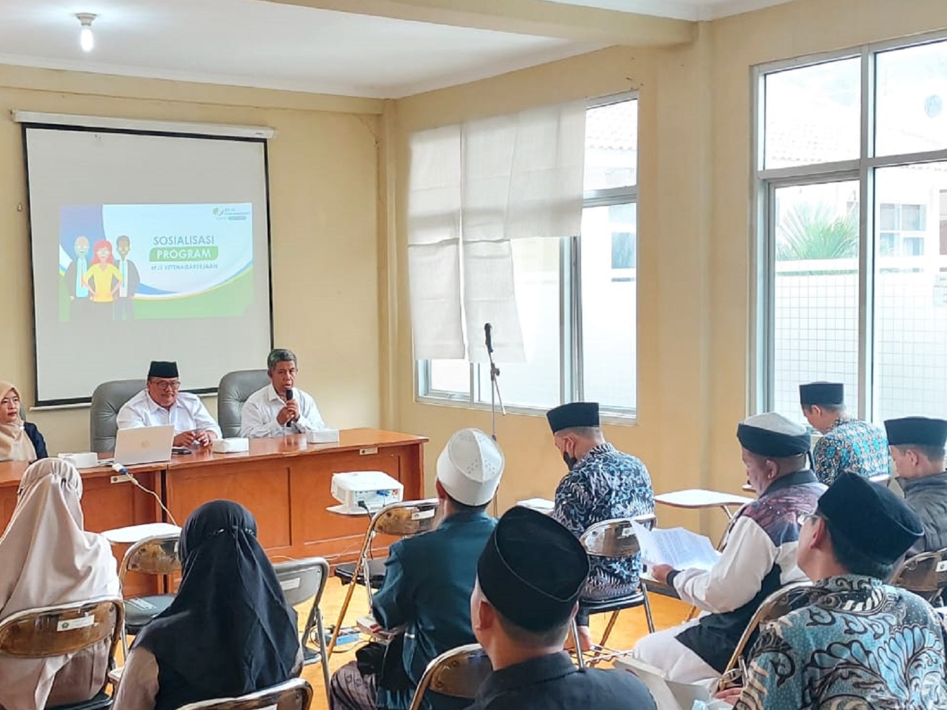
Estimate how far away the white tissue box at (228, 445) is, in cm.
543.0
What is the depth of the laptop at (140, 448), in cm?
505.9
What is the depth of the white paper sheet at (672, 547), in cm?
390.8
